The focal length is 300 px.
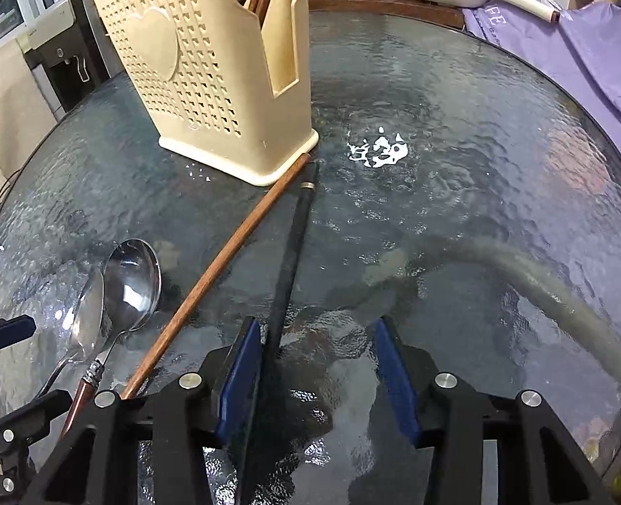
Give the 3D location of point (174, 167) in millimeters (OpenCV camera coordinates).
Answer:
(-105, -65, 210)

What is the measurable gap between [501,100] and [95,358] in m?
0.396

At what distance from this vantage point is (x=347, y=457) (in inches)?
4.05

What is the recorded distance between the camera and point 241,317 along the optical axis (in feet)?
0.464

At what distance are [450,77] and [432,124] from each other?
11.5cm

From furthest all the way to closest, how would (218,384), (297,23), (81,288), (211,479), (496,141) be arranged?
(496,141)
(81,288)
(297,23)
(211,479)
(218,384)

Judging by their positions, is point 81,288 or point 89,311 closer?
point 89,311

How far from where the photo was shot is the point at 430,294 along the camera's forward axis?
139 mm

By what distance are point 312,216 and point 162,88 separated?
0.440 ft

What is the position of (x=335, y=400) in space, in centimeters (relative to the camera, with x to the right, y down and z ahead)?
(1.1, 6.3, 11.7)

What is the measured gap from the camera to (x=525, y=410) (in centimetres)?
5.7

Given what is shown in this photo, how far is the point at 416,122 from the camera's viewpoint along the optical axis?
214mm

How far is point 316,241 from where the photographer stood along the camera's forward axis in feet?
0.528

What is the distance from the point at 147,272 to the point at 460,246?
16.6 cm

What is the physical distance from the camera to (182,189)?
194 millimetres

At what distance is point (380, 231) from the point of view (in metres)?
0.160

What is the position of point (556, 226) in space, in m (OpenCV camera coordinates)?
(0.164, -0.016, 0.151)

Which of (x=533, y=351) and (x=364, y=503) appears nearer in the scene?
(x=364, y=503)

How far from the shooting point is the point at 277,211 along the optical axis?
0.571ft

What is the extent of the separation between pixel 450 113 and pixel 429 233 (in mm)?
138

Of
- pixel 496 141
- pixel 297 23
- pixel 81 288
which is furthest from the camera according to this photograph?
pixel 496 141

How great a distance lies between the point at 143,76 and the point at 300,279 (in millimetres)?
176

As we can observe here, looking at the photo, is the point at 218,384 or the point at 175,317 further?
the point at 175,317
